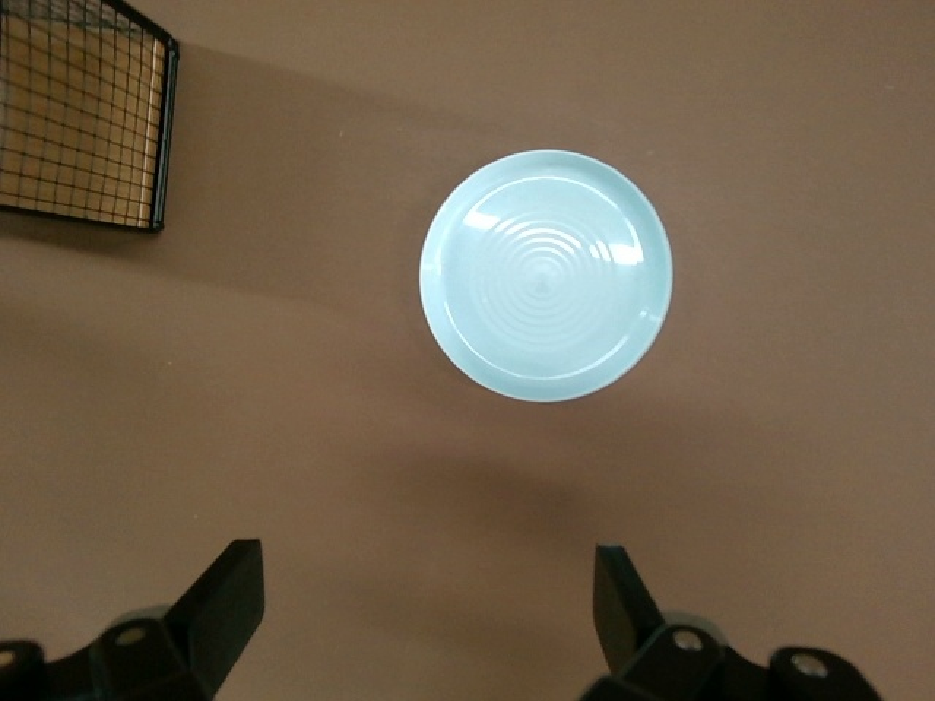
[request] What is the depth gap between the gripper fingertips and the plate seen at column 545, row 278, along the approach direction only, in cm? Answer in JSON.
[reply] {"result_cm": 27.8}
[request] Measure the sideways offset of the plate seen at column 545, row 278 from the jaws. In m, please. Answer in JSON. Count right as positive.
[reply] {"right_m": 0.070}
